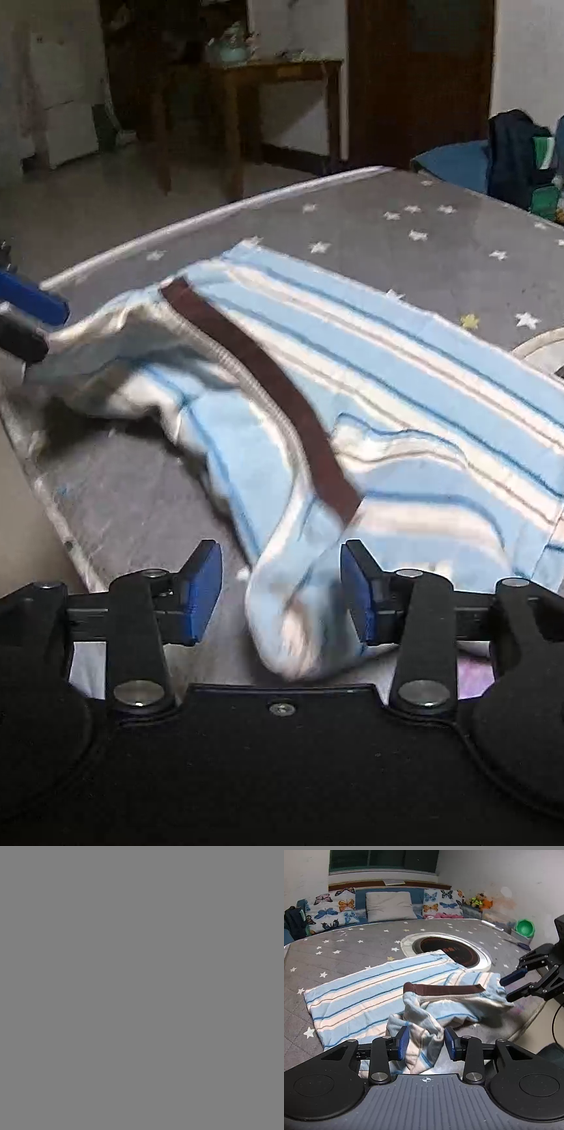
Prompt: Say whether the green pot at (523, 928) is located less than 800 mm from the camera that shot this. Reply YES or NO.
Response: NO

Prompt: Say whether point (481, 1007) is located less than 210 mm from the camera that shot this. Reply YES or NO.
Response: NO

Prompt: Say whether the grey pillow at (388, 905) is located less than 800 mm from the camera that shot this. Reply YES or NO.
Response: NO

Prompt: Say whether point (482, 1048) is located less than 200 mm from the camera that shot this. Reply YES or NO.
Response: YES

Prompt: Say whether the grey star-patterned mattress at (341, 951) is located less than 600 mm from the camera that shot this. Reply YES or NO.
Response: YES

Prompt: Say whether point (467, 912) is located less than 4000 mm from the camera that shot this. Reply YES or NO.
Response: YES

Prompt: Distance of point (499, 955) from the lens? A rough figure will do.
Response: 579 mm

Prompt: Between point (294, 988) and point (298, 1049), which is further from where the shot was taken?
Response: point (294, 988)

